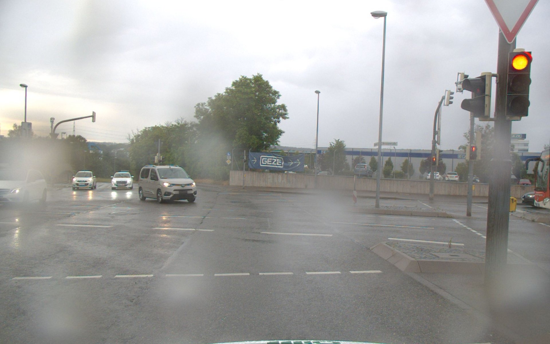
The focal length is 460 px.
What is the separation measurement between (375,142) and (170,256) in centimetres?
1416

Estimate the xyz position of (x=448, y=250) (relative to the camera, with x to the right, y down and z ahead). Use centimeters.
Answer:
(314, 143, 858)

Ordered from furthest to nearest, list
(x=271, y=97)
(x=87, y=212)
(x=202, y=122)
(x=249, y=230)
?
1. (x=202, y=122)
2. (x=271, y=97)
3. (x=87, y=212)
4. (x=249, y=230)

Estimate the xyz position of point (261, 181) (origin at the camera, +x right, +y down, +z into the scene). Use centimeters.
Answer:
(-171, 109, 4405)

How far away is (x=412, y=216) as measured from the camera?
17.5m

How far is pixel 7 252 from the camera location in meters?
8.77

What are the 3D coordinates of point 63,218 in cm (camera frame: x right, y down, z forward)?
(-704, 153, 1505)

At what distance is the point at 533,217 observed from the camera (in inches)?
696

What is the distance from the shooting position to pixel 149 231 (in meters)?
11.8

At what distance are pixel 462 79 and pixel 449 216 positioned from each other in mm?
12315

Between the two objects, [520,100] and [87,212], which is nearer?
[520,100]

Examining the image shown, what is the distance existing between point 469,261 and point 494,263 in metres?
1.20

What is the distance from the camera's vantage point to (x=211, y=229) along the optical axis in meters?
12.2

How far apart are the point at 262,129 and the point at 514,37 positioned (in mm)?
44206

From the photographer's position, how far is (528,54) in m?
6.05

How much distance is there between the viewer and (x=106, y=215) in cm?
1629

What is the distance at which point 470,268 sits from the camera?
24.4ft

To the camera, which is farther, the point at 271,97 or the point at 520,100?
the point at 271,97

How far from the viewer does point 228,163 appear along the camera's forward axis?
156 ft

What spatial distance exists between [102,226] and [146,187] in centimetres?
1137

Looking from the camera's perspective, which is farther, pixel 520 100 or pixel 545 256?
pixel 545 256

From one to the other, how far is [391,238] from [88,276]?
6832 millimetres

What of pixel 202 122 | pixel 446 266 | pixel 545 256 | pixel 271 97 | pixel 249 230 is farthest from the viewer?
pixel 202 122
